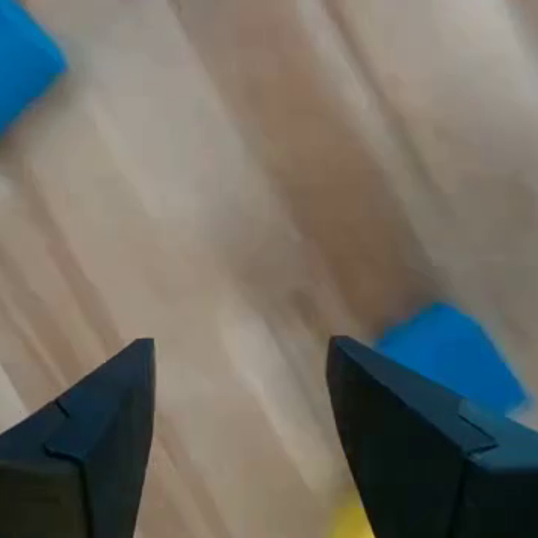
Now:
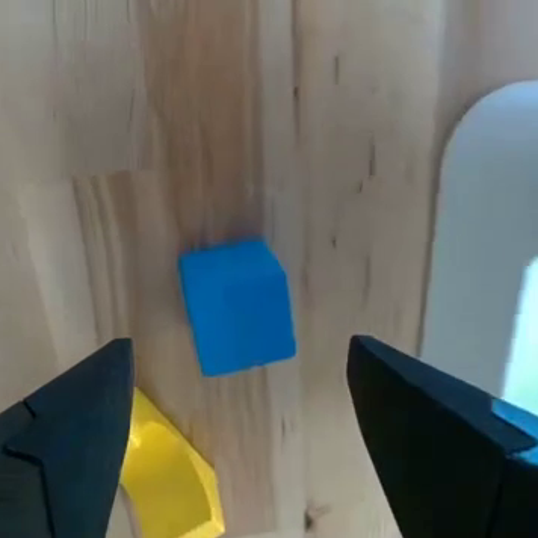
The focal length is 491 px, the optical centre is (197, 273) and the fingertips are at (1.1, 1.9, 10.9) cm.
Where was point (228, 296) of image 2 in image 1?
[429, 362]
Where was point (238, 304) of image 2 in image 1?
[442, 366]
